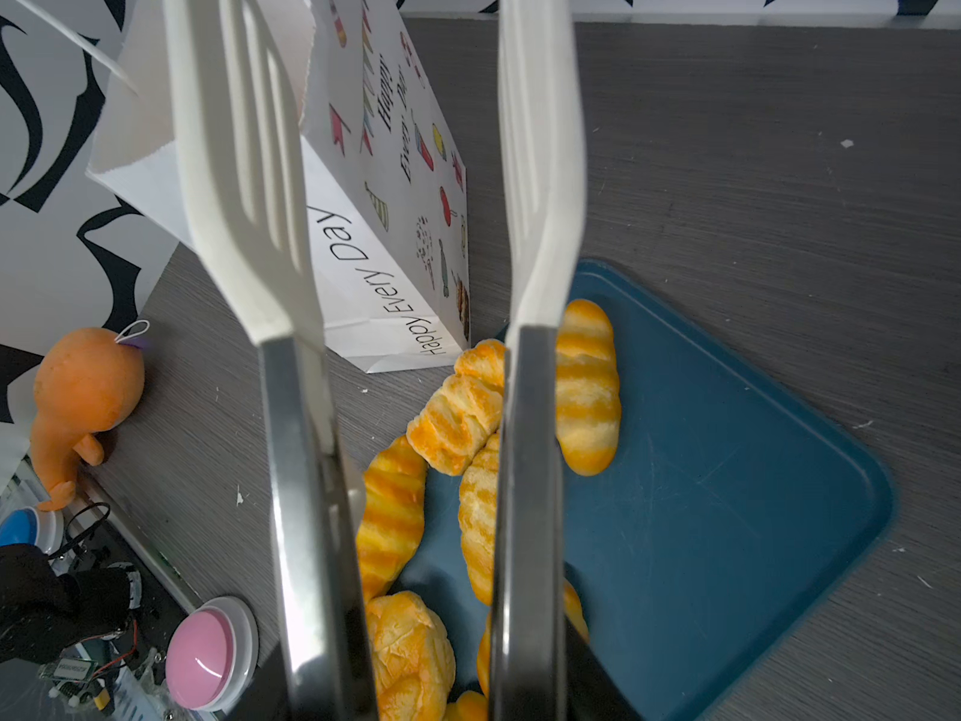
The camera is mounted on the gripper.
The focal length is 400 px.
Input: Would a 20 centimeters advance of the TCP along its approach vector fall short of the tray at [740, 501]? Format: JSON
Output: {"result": false}
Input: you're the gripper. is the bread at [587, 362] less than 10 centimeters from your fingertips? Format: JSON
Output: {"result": false}
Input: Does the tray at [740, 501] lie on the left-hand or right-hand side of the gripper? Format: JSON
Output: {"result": "right"}
